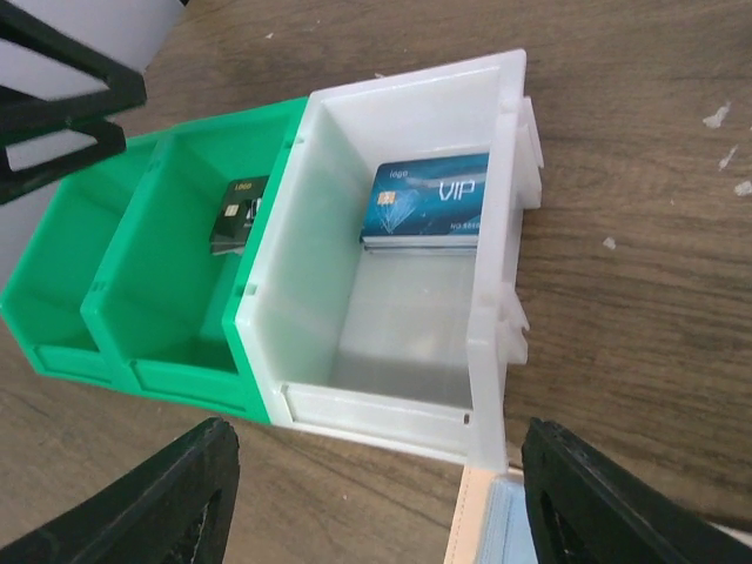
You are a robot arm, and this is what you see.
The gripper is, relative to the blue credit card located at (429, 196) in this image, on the left.
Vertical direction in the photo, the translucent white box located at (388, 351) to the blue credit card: up.
